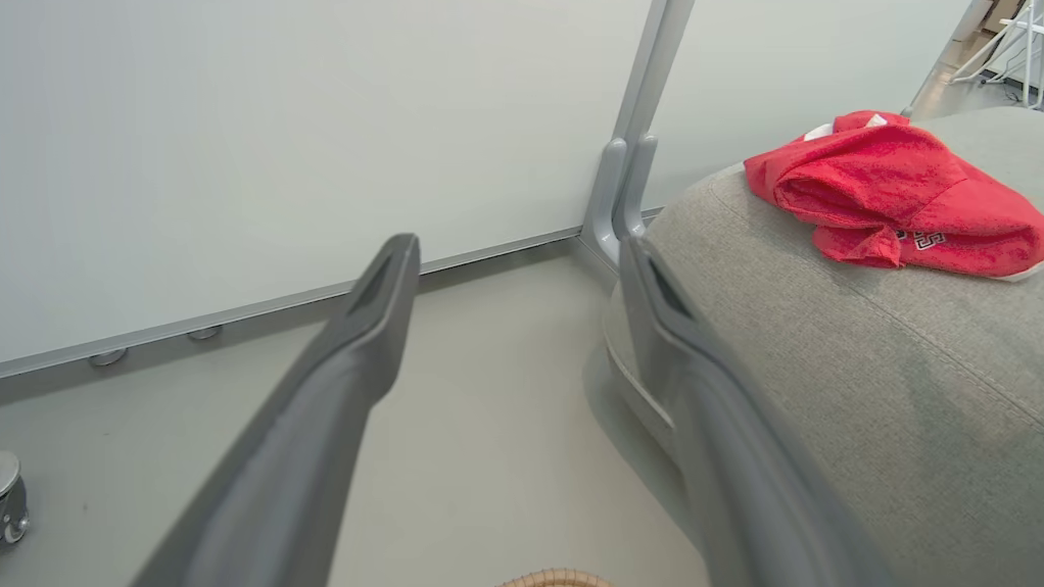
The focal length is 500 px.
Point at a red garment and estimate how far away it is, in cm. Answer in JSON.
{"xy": [905, 207], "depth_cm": 32.7}
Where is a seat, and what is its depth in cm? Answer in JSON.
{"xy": [959, 386], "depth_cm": 30.8}
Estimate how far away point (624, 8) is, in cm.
62.0
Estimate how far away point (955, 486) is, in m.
0.297
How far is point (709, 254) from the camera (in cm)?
43.8
